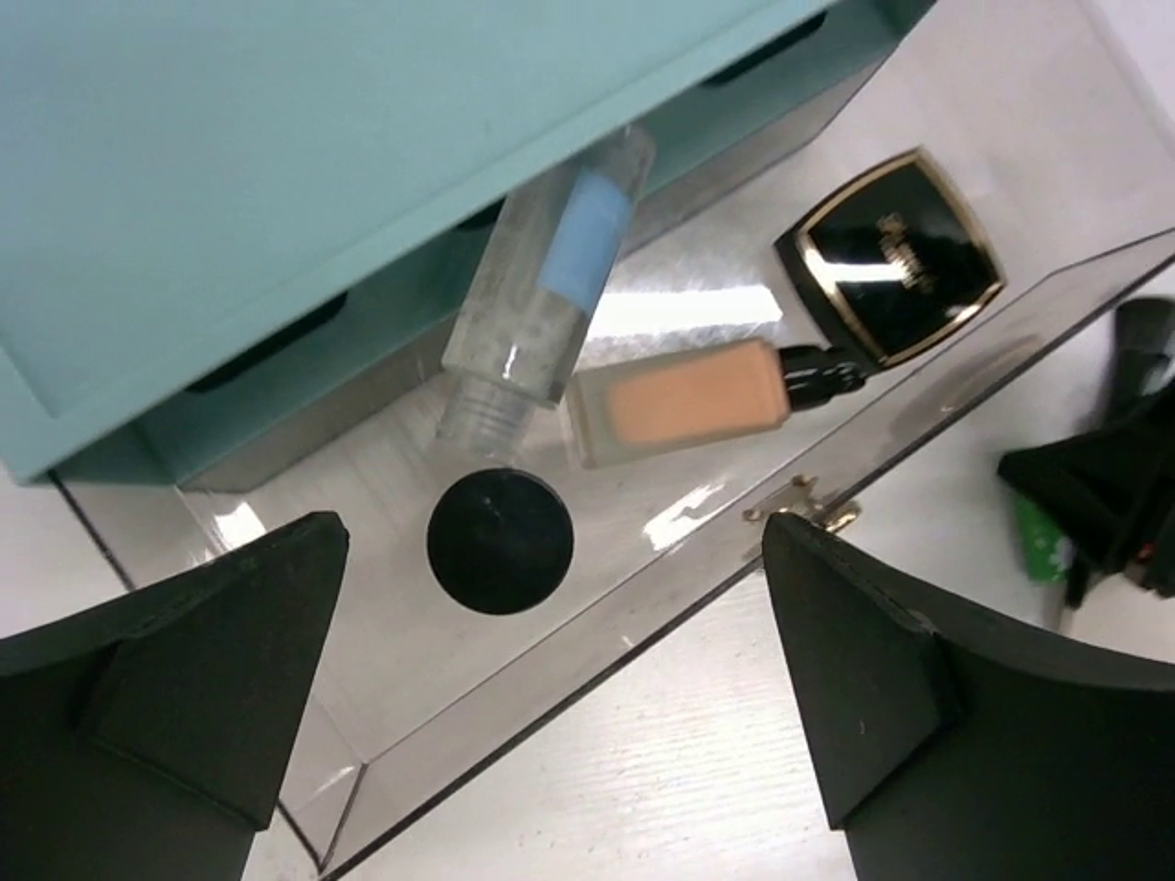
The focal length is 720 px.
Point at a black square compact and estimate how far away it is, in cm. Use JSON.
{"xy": [891, 254], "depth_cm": 25.6}
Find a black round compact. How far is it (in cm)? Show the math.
Position in the image: (500, 540)
Opposite edges: (447, 594), (551, 490)
Apparent size = √((551 - 447)² + (594 - 490)²) = 147 px
Actual size ≈ 4.4 cm
Depth = focal length · actual size / apparent size = 720 · 4.4 / 147 = 21.6 cm
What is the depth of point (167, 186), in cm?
17.5
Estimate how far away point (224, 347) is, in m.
0.172
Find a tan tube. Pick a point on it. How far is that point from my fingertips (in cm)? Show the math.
Where the fingertips would meet: pixel (563, 529), depth ≈ 14.9 cm
Tan tube: pixel (689, 402), depth ≈ 23.3 cm
Forward = object depth - fingertip depth = 23.3 - 14.9 = 8.4 cm
Right of the fingertips ≈ 3.7 cm
Down from the fingertips ≈ -3.2 cm
Total distance = √(forward² + right² + down²) = √(8.4² + 3.7² + (-3.2)²) = 9.7 cm
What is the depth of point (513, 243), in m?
0.221
